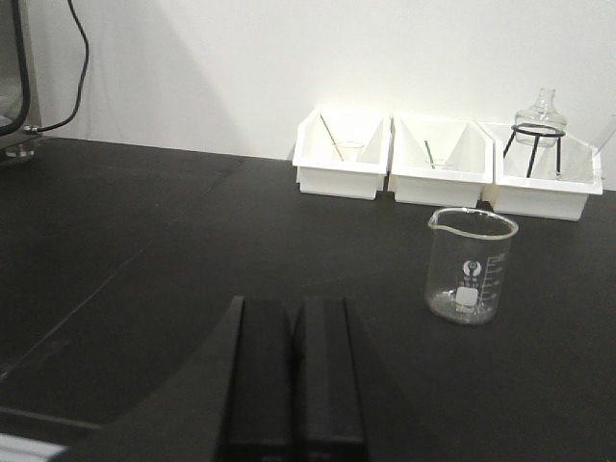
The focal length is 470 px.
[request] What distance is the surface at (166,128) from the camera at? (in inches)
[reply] 40.8
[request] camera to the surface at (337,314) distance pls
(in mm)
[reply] 108
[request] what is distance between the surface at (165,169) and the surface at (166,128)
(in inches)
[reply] 6.2
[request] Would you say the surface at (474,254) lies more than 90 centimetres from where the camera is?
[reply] No.
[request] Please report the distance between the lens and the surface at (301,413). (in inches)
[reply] 3.1
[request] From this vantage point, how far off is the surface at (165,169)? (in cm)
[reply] 91.8
